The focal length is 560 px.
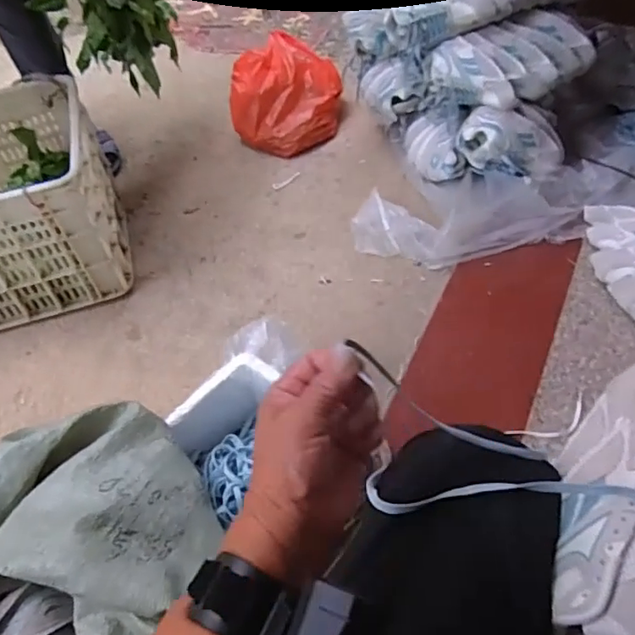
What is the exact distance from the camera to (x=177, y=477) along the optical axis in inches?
28.72

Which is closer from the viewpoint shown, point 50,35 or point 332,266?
point 332,266

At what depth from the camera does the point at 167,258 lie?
1.255 m

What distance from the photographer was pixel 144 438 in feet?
2.488

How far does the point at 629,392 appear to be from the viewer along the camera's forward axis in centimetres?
45.7

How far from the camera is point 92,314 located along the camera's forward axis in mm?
1161

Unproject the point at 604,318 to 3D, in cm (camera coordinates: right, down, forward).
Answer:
(53.4, 0.2, 104.2)

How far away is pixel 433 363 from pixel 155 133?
1045 mm

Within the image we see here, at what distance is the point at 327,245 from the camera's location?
1.210 m

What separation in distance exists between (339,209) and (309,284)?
21.7cm

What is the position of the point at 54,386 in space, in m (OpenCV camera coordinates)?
(-0.497, 0.131, 1.061)

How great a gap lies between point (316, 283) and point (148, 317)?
35.0 cm

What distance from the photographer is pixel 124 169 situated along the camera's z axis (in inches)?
57.45

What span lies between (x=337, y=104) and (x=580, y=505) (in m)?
1.281

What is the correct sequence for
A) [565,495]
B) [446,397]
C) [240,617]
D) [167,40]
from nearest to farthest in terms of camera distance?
[240,617]
[565,495]
[446,397]
[167,40]

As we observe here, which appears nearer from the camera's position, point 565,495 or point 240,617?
point 240,617

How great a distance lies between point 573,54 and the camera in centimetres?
113.8

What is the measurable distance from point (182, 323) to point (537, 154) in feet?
2.715

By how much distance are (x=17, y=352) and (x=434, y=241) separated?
86.0 centimetres

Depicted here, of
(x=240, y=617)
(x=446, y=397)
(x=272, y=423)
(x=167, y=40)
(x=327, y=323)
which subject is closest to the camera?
(x=240, y=617)

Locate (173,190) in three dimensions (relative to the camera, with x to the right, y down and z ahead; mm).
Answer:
(-355, -314, 1389)

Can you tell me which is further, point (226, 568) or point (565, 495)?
point (565, 495)

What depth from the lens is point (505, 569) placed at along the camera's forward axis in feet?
1.281
